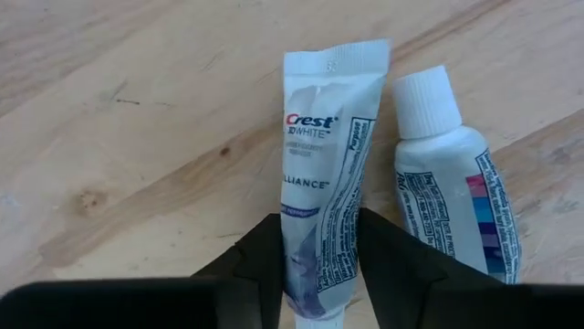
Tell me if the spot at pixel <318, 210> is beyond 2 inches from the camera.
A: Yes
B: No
A
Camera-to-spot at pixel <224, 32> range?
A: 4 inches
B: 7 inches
A
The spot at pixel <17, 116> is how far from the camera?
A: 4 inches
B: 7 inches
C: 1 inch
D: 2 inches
A
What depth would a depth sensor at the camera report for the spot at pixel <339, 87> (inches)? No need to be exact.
3 inches.
